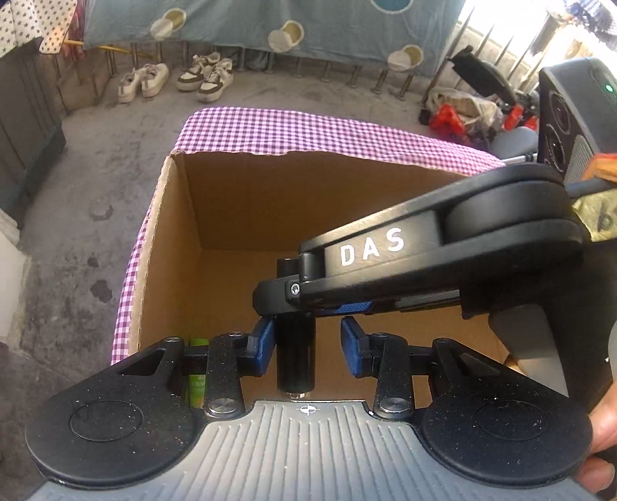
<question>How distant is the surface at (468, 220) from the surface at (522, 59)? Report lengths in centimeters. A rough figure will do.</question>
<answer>Roughly 180 cm</answer>
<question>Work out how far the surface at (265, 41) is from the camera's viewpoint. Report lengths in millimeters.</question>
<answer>Roughly 1022 mm</answer>
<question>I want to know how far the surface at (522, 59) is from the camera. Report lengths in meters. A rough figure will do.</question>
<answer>Roughly 0.99 m</answer>
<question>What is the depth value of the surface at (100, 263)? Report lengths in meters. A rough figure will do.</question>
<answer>Roughly 0.63 m</answer>
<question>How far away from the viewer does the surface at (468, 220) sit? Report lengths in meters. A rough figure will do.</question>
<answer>Roughly 0.06 m</answer>
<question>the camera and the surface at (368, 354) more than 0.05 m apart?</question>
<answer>Yep</answer>
